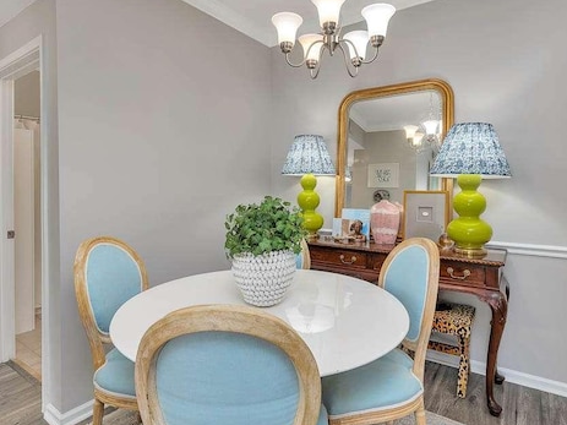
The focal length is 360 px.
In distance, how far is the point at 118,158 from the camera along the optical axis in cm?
217

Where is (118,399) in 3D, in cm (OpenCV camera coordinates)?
(-63, 72, 141)

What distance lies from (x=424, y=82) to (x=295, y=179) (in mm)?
1316

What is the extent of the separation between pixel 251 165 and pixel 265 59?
101cm

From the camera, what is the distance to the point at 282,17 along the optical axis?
5.58ft

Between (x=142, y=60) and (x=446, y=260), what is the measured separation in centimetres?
222

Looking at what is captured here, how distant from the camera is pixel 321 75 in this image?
120 inches

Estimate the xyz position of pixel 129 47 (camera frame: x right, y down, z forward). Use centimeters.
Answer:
(-93, -100, 221)

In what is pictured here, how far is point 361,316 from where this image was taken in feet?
4.31

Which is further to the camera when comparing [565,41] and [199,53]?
[199,53]

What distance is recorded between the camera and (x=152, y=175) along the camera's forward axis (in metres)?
2.38

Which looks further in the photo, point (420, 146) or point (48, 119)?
point (420, 146)

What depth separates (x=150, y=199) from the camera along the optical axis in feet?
7.80

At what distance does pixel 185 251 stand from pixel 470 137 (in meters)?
2.03

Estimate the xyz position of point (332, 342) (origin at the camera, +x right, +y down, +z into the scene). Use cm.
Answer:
(15, 39, 110)

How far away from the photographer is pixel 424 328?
148 centimetres

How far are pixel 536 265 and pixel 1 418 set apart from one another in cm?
321

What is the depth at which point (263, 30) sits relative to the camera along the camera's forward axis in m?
3.18

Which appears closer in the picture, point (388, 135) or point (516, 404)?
point (516, 404)

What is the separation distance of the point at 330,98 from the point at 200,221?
147 centimetres

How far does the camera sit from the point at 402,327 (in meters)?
1.22
